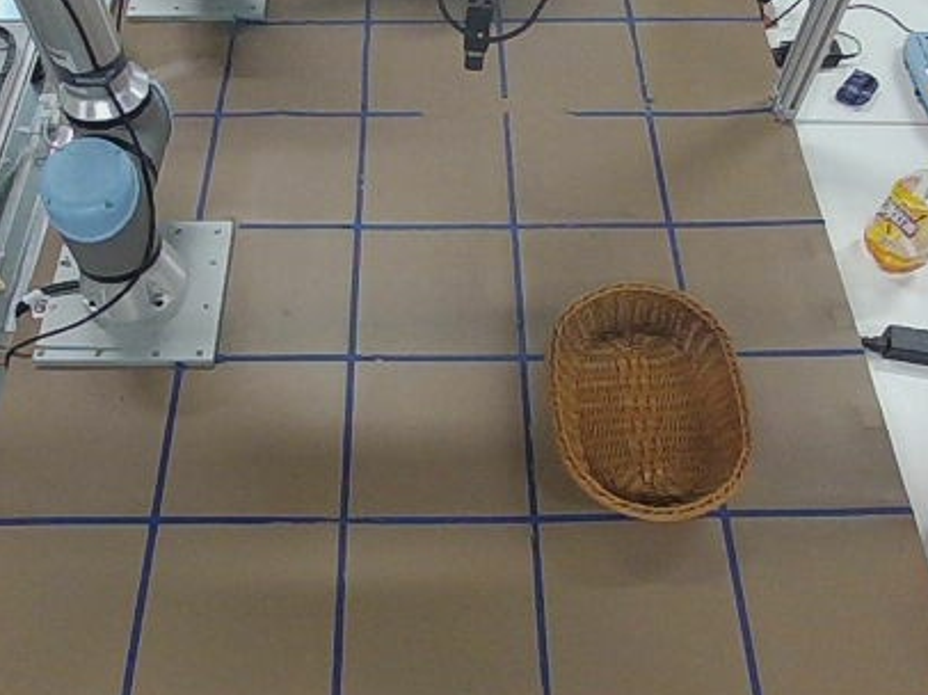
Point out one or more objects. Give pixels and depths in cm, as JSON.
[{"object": "orange juice bottle", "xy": [917, 211], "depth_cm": 126.3}, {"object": "dark blue checkered pouch", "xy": [858, 88], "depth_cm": 152.5}]
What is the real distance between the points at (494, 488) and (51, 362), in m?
0.644
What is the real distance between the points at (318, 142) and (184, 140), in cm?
22.4
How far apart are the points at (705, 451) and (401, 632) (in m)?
0.450
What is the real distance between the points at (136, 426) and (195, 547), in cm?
20.0
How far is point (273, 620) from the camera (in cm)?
100.2
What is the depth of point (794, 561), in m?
1.030
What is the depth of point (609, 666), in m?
0.974
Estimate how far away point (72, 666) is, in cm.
97.5
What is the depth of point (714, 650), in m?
0.979
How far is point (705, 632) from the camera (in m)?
0.989
